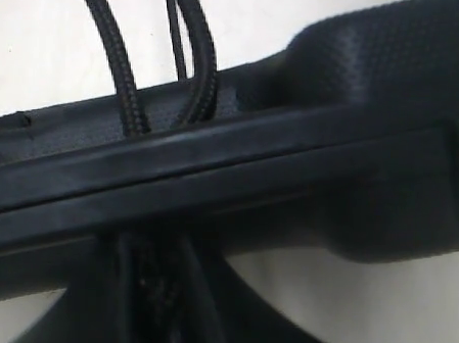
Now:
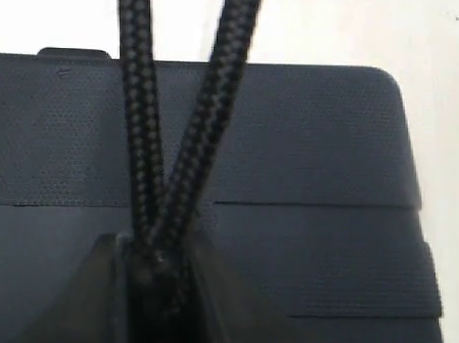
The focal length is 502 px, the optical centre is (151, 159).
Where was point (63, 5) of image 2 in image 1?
[139, 80]
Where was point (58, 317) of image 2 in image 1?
on the gripper
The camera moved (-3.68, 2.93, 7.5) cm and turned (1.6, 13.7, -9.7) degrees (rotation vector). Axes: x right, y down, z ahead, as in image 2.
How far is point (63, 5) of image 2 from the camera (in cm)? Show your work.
Match in image 1: (139, 80)
Lens distortion: small
Without the rotation = (139, 80) rotated by (-1.6, -13.7, 9.7) degrees = (30, 81)
Shift in y = 81 − 5 = 76 px
Pixels from centre = 81 − 159 = -78 px
Depth = (focal length × move down − pixels from centre × move ahead) / shift = (502 × 2.93 − (-78) × 7.5) / 76 = (1470.86 − (-585)) / 76 = 2055.86 / 76 = 27.1 cm
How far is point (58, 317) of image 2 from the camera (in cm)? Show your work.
Match in image 1: it moves with the camera, so can't triangulate
Depth ≈ 8.0 cm
